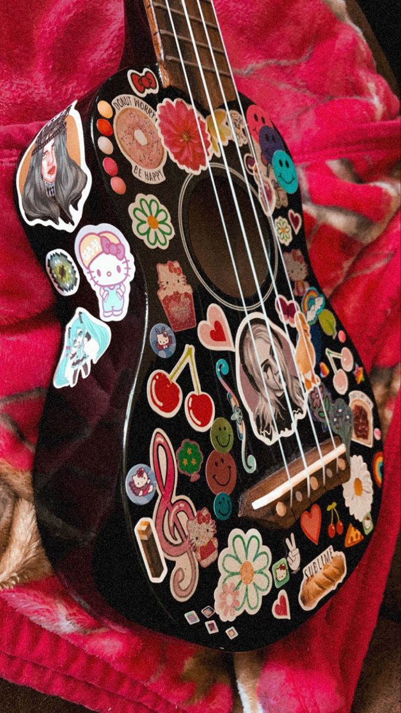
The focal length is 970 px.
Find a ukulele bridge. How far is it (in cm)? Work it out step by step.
Pixel: (294, 489)
Opposite edges: (240, 516), (345, 453)
Span in the image = sqrt((345 - 240)^2 + (516 - 453)^2) = 122 px
Real span ≈ 5.0 cm
Distance from the camera = focal length * real span / span in the image = 970 * 5.0 / 122 = 39.8 cm
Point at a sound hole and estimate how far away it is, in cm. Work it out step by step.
Pixel: (216, 237)
Opposite edges: (209, 176), (246, 297)
Span in the image = sqrt((246 - 209)^2 + (297 - 176)^2) = 127 px
Real span ≈ 5.4 cm
Distance from the camera = focal length * real span / span in the image = 970 * 5.4 / 127 = 41.2 cm
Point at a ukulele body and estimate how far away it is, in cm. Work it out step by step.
Pixel: (197, 382)
Opposite edges: (150, 71), (235, 648)
Span in the image = sqrt((235 - 150)^2 + (648 - 71)^2) = 583 px
Real span ≈ 23.1 cm
Distance from the camera = focal length * real span / span in the image = 970 * 23.1 / 583 = 38.4 cm
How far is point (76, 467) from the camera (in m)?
0.37
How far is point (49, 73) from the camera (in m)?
0.46
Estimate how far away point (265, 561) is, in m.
0.39
